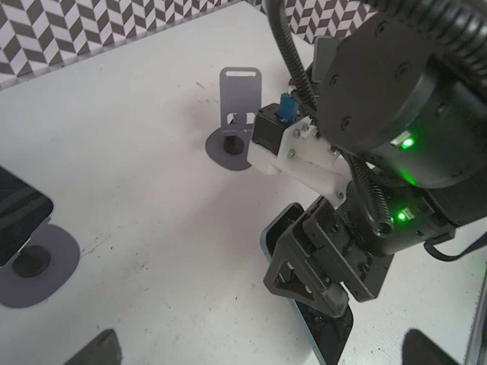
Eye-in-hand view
To slide the blue-cased phone toward the centre of the photo, which side of it should you push on, left or right? right
Imagine arms parked at each side of the frame. Which arm, left or right, would need to stretch less to reach the blue-cased phone? right
